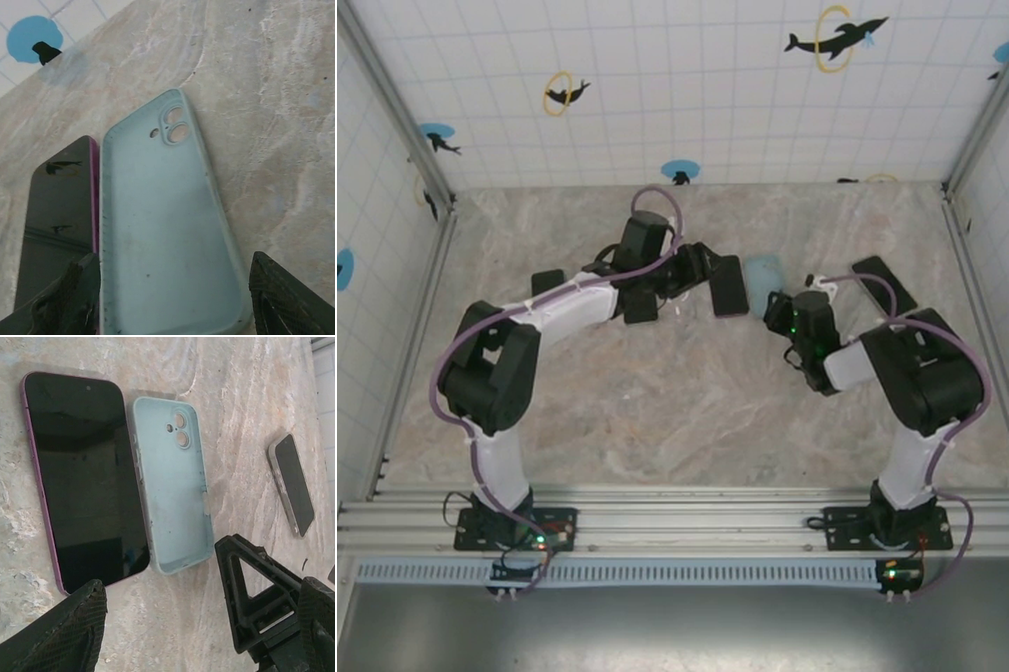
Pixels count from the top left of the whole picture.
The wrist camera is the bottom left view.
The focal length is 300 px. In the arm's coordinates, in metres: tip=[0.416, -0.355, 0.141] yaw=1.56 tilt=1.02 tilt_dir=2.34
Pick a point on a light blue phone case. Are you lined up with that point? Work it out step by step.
Light blue phone case: pixel (173, 495)
Where the gripper would land if lowered straight down: (41, 571)
Offset right in the image ~ 0.108 m
Offset up in the image ~ 0.059 m
Image right, in the arm's axes = (cos(yaw), sin(yaw)) = (cos(1.56), sin(1.56)) = (0.011, 1.000)
Image up, in the arm's axes = (-sin(yaw), cos(yaw)) = (-1.000, 0.011)
Move = offset right * image right + offset up * image up = 0.108 * (0.011, 1.000) + 0.059 * (-1.000, 0.011) = (-0.058, 0.109) m
New position = tip + move = (0.416, -0.355) + (-0.058, 0.109) = (0.358, -0.246) m
Length of the move = sqrt((-0.058)**2 + 0.109**2) = 0.123 m
Lined up (within 0.02 m)? 0.123 >= 0.02, so no
